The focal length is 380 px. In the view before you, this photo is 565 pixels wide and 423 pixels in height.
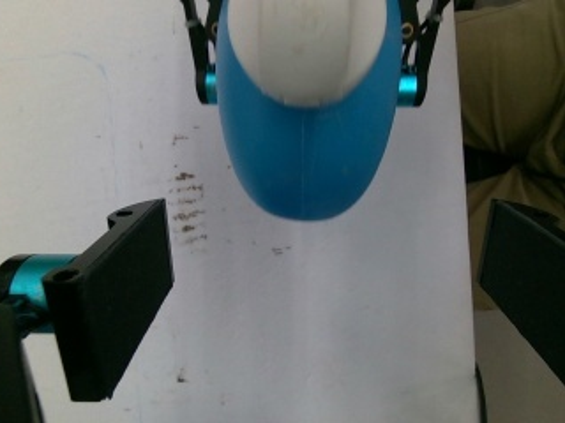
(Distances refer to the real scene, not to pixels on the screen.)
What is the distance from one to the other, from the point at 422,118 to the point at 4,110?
365 millimetres

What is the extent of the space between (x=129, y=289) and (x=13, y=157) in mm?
337

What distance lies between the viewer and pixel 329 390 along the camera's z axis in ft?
1.09

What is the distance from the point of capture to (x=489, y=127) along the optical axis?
0.47m

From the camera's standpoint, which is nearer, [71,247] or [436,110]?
[436,110]

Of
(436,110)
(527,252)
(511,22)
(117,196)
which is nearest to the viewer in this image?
(527,252)

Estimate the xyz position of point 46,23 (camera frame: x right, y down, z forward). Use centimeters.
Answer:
(-20.5, -16.4, 33.4)

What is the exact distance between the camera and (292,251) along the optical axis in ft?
1.08

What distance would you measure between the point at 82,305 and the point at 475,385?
0.35 metres

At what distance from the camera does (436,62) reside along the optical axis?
1.028ft

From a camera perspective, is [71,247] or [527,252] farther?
[71,247]

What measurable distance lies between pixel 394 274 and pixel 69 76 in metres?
0.33

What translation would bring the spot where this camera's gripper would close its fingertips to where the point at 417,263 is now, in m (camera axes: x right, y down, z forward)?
(0.102, 0.038, 0.210)

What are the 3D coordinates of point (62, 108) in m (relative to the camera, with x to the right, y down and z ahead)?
(-0.193, -0.091, 0.338)

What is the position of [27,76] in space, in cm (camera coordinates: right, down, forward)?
(-22.5, -11.9, 33.8)

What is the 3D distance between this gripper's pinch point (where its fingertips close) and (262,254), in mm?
223

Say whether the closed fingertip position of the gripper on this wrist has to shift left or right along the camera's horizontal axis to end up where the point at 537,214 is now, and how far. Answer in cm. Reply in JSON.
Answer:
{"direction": "right", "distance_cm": 4.9}

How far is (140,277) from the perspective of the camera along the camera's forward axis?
0.09 metres

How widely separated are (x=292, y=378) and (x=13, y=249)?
275 millimetres

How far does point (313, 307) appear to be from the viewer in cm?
33.0

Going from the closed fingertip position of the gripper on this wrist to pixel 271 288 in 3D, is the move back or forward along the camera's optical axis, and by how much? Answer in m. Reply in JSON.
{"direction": "forward", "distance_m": 0.219}

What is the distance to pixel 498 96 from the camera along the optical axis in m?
0.44

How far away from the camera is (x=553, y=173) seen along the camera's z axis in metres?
0.42

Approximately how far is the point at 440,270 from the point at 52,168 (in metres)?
0.35

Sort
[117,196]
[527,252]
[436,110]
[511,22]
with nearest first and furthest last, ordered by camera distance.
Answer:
1. [527,252]
2. [436,110]
3. [117,196]
4. [511,22]

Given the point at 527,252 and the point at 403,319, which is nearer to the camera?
the point at 527,252

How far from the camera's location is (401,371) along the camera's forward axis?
12.84 inches
